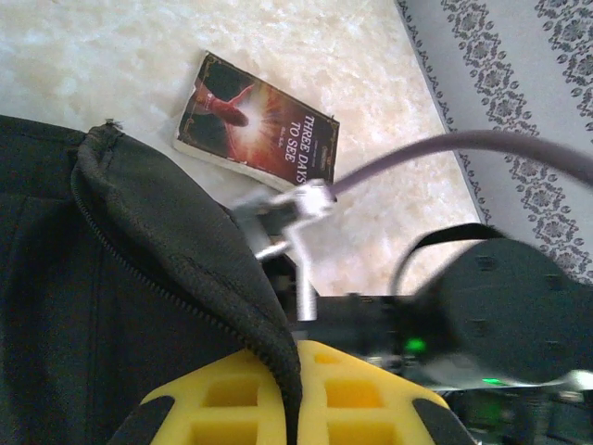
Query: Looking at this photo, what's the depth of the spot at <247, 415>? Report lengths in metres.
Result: 0.059 m
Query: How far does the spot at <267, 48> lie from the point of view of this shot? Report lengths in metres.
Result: 0.511 m
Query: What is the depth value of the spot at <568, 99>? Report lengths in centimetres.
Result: 59.1 cm
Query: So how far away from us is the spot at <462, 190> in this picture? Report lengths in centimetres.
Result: 66.4 cm
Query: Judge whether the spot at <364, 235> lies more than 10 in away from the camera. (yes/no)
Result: Yes
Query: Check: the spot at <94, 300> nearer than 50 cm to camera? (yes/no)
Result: Yes
